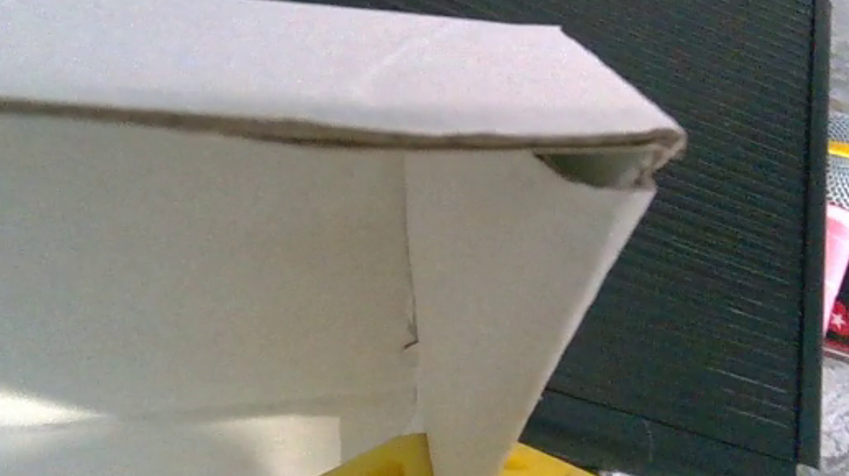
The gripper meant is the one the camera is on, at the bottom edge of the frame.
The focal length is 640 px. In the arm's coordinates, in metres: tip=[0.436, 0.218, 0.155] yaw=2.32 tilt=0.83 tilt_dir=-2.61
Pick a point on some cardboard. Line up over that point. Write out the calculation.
Cardboard: pixel (232, 242)
Going straight down, the gripper lands at: (444, 469)
Offset right in the image ≈ -0.036 m
Offset up in the image ≈ 0.043 m
Image right, in the arm's axes = (cos(yaw), sin(yaw)) = (cos(2.32), sin(2.32)) = (-0.681, 0.732)
Image up, in the arm's axes = (-sin(yaw), cos(yaw)) = (-0.732, -0.681)
Move = offset right × image right + offset up × image up = -0.036 × (-0.681, 0.732) + 0.043 × (-0.732, -0.681) = (-0.007, -0.056) m
New position = tip + move = (0.436, 0.218) + (-0.007, -0.056) = (0.429, 0.162) m
Distance to move = √((-0.007)² + (-0.056)²) = 0.056 m
Lined up before moving (within 0.02 m)? 0.056 ≥ 0.02, so no
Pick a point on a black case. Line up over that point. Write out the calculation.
Black case: pixel (685, 383)
Going straight down, the gripper lands at: (444, 469)
Offset right in the image ≈ 0.088 m
Offset up in the image ≈ 0.022 m
Image right, in the arm's axes = (cos(yaw), sin(yaw)) = (cos(2.32), sin(2.32)) = (-0.681, 0.732)
Image up, in the arm's axes = (-sin(yaw), cos(yaw)) = (-0.732, -0.681)
Move = offset right × image right + offset up × image up = 0.088 × (-0.681, 0.732) + 0.022 × (-0.732, -0.681) = (-0.076, 0.049) m
New position = tip + move = (0.436, 0.218) + (-0.076, 0.049) = (0.360, 0.267) m
Distance to move = √((-0.076)² + 0.049²) = 0.090 m
Lined up before moving (within 0.02 m)? 0.090 ≥ 0.02, so no
